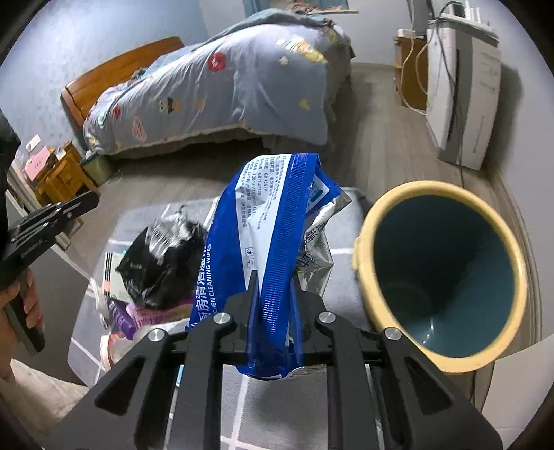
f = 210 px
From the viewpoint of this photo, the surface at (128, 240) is 37.0 cm away.
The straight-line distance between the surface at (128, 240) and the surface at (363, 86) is 191.9 cm.
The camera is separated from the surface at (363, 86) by 140.3 cm.
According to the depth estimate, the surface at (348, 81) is 153.8 cm from the camera.
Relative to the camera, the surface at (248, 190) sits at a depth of 13.4 cm.
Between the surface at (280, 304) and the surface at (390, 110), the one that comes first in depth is the surface at (280, 304).
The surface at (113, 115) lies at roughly 91.0 cm from the camera.
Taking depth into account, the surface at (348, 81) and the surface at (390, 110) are 81.9 cm apart.
